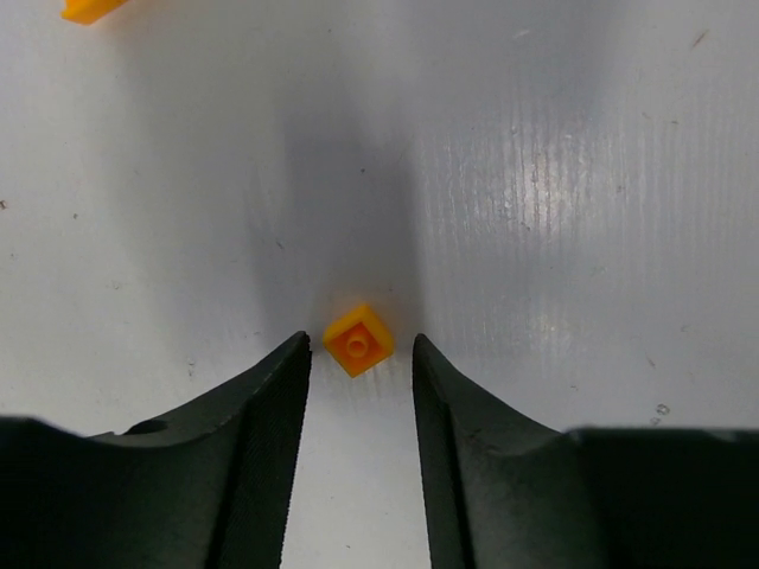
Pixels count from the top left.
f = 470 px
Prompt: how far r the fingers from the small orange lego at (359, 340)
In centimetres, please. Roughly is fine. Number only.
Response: 1

